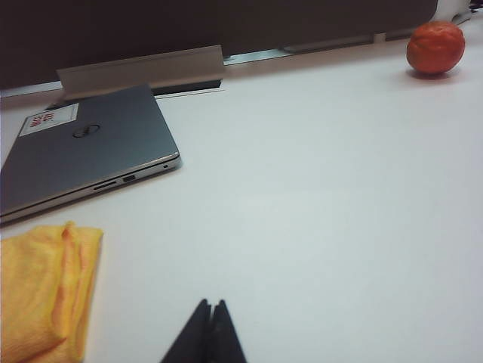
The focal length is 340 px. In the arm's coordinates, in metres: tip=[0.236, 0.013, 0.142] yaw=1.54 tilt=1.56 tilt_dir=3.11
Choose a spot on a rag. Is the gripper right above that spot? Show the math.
Rag: pixel (42, 291)
Going straight down, the gripper lands: below the image
Offset right in the image ≈ -0.169 m
Offset up in the image ≈ 0.115 m
Image right, in the arm's axes = (cos(yaw), sin(yaw)) = (cos(1.54), sin(1.54)) = (0.031, 1.000)
Image up, in the arm's axes = (-sin(yaw), cos(yaw)) = (-1.000, 0.031)
Move = offset right × image right + offset up × image up = -0.169 × (0.031, 1.000) + 0.115 × (-1.000, 0.031) = (-0.120, -0.165) m
New position = tip + move = (0.236, 0.013) + (-0.120, -0.165) = (0.116, -0.152) m
Distance to move = √((-0.120)² + (-0.165)²) = 0.204 m
Lined up (within 0.02 m)? 0.204 ≥ 0.02, so no
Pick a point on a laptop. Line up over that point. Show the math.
Laptop: pixel (84, 152)
Going straight down, the gripper lands: below the image
Offset right in the image ≈ -0.233 m
Offset up in the image ≈ 0.347 m
Image right, in the arm's axes = (cos(yaw), sin(yaw)) = (cos(1.54), sin(1.54)) = (0.031, 1.000)
Image up, in the arm's axes = (-sin(yaw), cos(yaw)) = (-1.000, 0.031)
Move = offset right × image right + offset up × image up = -0.233 × (0.031, 1.000) + 0.347 × (-1.000, 0.031) = (-0.354, -0.222) m
New position = tip + move = (0.236, 0.013) + (-0.354, -0.222) = (-0.118, -0.209) m
Distance to move = √((-0.354)² + (-0.222)²) = 0.418 m
Lined up already (within 0.02 m)? 0.418 ≥ 0.02, so no
